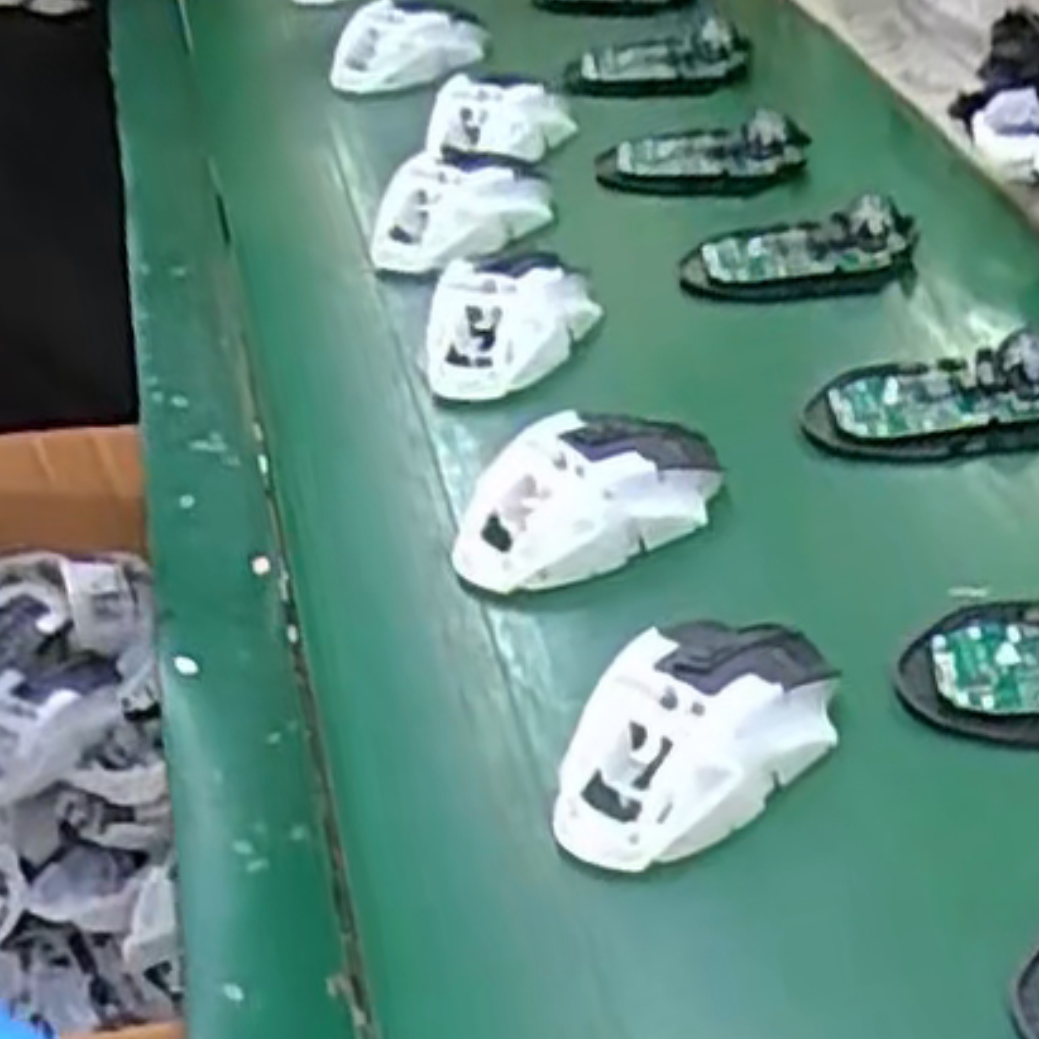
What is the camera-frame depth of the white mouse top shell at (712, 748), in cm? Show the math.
Edge pixels: (560, 850), (803, 635)
True span across the view ≈ 10.8 cm
Apparent span = √((803 - 560)² + (850 - 635)²) = 324 px
Focal length ≈ 1660 px
Distance from the camera = focal length × true span / apparent span = 1660 × 10.8 / 324 = 55.3 cm
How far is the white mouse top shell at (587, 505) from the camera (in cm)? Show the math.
Edge pixels: (451, 552), (714, 449)
True span across the view ≈ 11.3 cm
Apparent span = √((714 - 451)² + (552 - 449)²) = 282 px
Distance from the camera = focal length × true span / apparent span = 1660 × 11.3 / 282 = 66.5 cm
